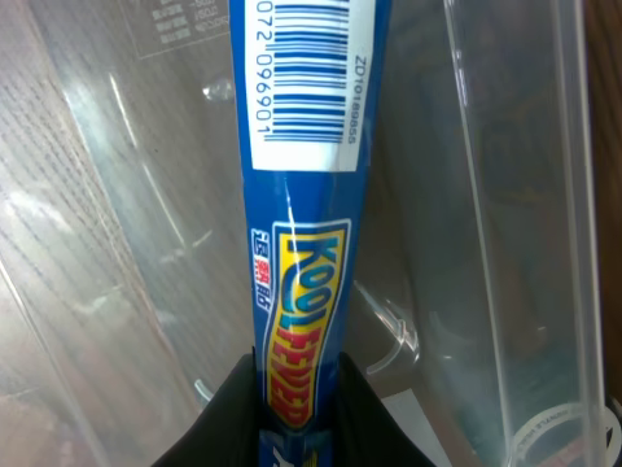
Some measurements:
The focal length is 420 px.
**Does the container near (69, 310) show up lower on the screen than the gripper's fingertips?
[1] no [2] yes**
[1]

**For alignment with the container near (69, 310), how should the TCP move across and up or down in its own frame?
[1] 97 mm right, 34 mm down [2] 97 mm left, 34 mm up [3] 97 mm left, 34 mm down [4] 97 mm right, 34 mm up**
[3]

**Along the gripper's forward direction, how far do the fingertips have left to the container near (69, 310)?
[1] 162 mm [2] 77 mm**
[2]

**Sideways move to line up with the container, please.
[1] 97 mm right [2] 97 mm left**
[2]

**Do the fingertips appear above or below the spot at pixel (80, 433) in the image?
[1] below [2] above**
[2]

